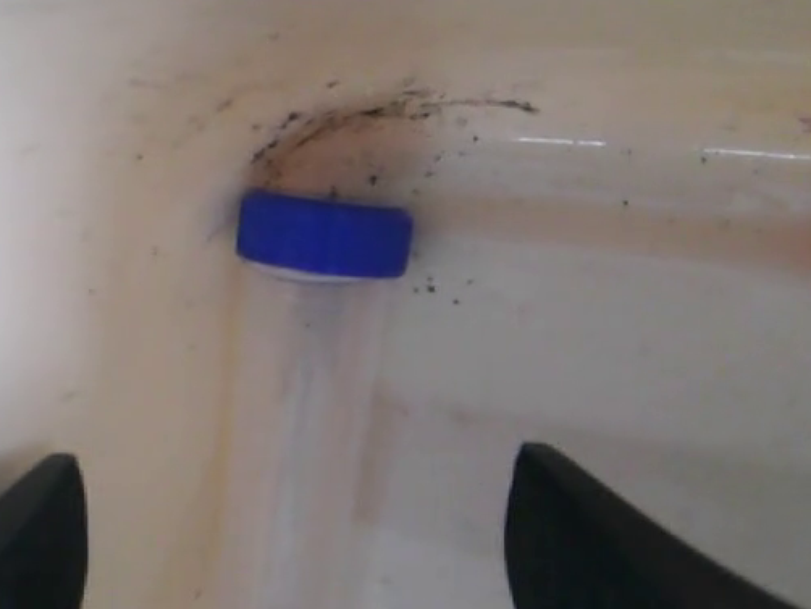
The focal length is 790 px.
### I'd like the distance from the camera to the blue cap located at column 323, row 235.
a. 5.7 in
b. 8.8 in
a

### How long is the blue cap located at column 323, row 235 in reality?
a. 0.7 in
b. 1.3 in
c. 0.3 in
b

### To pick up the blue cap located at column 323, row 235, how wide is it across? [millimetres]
13 mm

